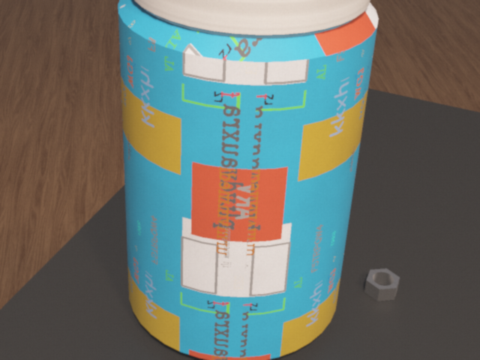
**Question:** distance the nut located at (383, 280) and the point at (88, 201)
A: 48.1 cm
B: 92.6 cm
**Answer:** B

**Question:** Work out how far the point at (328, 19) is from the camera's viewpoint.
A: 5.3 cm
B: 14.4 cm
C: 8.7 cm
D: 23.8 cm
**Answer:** D

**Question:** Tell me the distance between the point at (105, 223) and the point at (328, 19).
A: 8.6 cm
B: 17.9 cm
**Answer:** B

